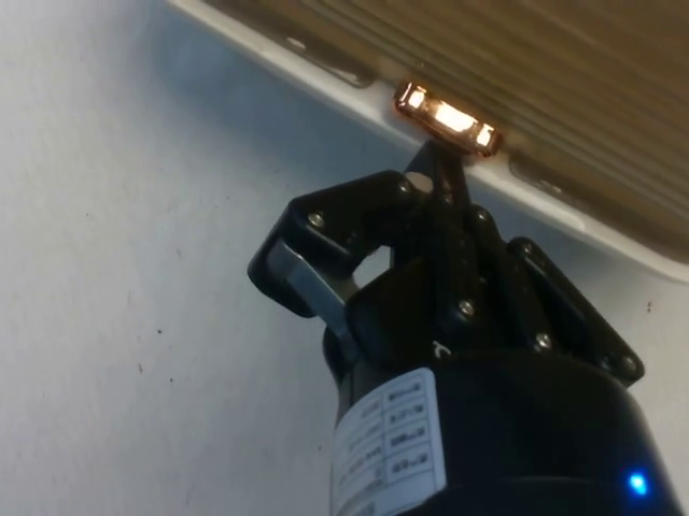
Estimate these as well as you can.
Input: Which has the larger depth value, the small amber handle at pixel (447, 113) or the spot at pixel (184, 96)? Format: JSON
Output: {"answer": "spot at pixel (184, 96)"}
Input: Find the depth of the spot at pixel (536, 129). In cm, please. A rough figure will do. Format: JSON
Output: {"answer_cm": 23}
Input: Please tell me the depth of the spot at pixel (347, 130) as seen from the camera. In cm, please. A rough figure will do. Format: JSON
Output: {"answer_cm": 38}
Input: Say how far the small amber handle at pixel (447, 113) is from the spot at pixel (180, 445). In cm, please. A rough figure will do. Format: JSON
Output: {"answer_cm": 26}
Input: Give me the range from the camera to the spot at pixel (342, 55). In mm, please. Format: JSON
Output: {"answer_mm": 238}
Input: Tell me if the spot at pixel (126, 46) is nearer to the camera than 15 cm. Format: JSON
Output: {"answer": false}
